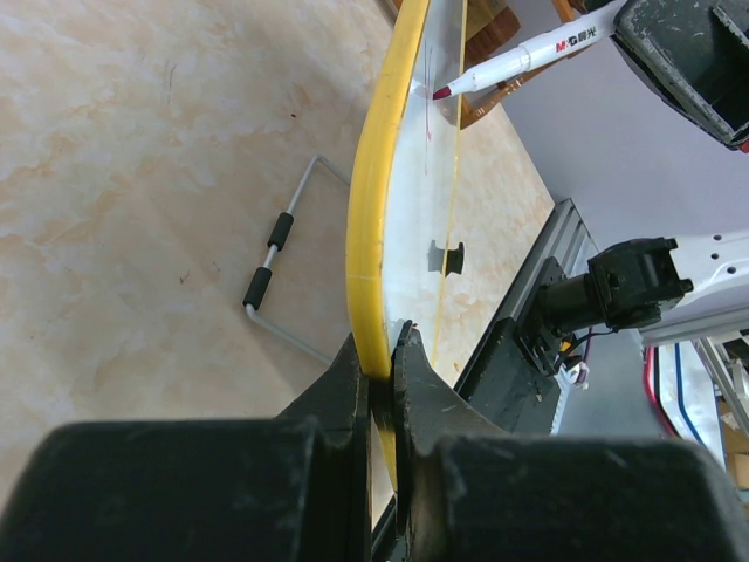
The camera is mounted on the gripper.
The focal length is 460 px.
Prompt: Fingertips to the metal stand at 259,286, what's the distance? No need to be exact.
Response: Around 15 centimetres, I'd say.

